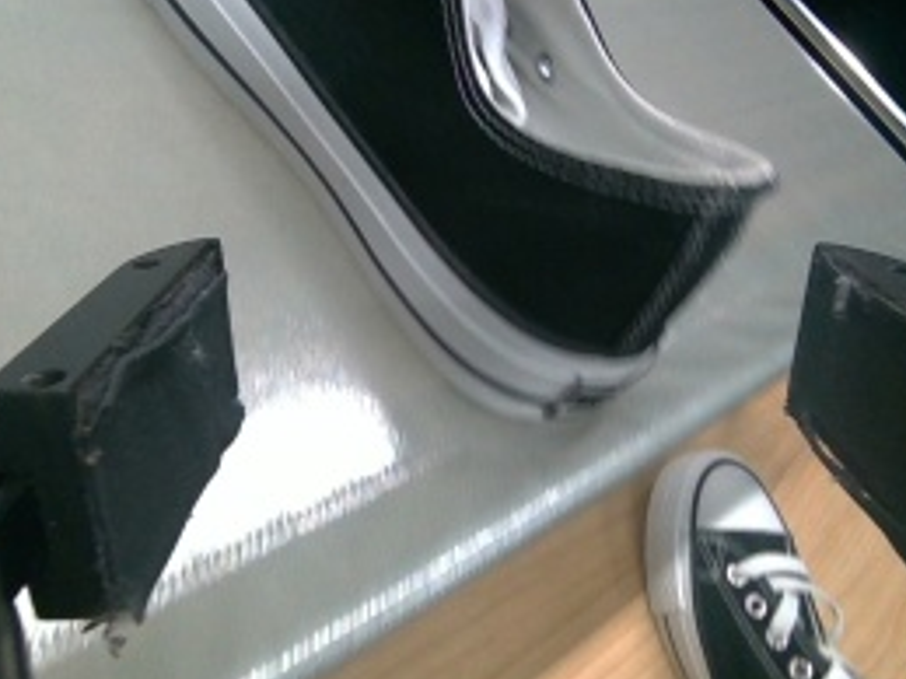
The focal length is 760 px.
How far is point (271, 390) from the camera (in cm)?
37.6
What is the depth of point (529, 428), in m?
0.425
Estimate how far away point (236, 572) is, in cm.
32.5
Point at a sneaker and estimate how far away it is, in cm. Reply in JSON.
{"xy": [732, 593], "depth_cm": 37.0}
